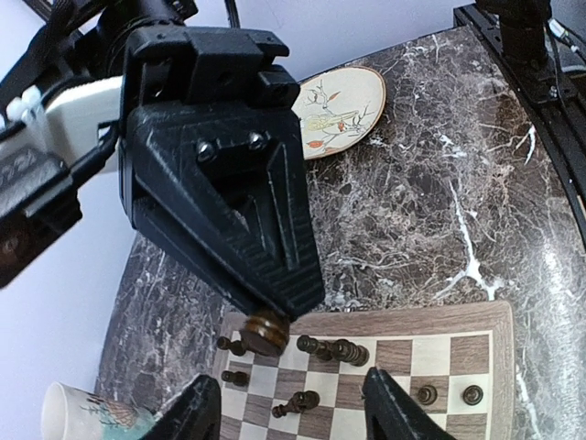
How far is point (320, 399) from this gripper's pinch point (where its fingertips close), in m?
0.175

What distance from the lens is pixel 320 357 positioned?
249 millimetres

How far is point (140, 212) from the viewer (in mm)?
122

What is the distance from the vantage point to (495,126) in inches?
11.58

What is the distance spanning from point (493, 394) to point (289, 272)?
0.632 feet

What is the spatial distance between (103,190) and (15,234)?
60.5 cm

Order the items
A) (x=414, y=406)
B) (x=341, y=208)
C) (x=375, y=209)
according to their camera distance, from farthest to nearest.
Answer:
(x=341, y=208) > (x=375, y=209) > (x=414, y=406)

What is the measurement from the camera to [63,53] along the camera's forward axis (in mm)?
128

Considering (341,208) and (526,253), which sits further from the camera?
(341,208)

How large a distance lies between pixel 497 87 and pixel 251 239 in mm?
397

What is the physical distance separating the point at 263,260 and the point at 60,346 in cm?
57.5

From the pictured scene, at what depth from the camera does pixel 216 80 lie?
100 mm

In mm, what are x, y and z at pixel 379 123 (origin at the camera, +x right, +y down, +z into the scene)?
(127, -131, 397)

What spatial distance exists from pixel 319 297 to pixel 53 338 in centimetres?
57.7

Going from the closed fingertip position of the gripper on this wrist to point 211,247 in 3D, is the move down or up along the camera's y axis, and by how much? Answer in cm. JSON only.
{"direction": "up", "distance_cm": 4.6}

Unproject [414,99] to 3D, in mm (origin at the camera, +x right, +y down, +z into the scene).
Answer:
(176, -166, 384)

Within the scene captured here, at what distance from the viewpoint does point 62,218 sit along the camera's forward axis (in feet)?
0.311

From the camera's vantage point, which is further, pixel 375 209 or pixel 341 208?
pixel 341 208

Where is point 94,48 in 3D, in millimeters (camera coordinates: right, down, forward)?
(-113, -103, 143)

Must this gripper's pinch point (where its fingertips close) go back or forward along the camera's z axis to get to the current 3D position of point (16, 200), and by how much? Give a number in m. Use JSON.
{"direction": "back", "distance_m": 0.021}

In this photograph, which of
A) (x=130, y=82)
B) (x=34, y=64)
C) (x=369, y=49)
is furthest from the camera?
(x=369, y=49)

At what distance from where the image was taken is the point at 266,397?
0.261 meters

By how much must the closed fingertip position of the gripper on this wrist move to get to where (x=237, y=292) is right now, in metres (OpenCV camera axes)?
(-0.020, -0.028, 0.018)

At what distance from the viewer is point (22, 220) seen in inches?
3.04

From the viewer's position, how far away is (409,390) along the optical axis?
20.3cm

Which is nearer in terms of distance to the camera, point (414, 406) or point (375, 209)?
point (414, 406)

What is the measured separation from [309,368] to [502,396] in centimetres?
16.4
